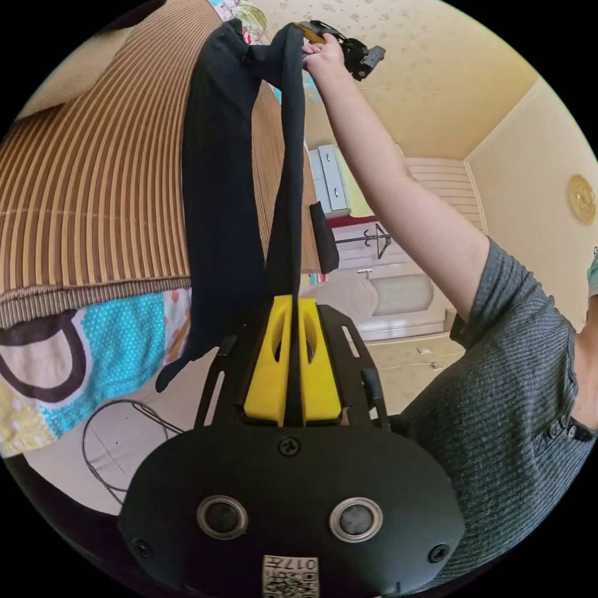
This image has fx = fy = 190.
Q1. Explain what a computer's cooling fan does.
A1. It moves air through the computer to carry heat away from its components.

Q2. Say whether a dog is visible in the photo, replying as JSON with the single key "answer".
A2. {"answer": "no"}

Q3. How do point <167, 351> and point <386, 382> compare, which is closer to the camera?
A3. Point <167, 351>

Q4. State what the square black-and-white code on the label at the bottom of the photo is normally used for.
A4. Being scanned to identify something

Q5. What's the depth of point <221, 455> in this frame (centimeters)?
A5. Roughly 4.1 cm

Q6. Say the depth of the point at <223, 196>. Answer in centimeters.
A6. Roughly 20.7 cm

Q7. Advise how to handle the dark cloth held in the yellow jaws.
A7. Grip it firmly and avoid snagging it

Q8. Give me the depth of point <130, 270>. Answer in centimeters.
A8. Roughly 9.7 cm

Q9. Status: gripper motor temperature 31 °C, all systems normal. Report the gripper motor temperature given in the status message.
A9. 31 °C

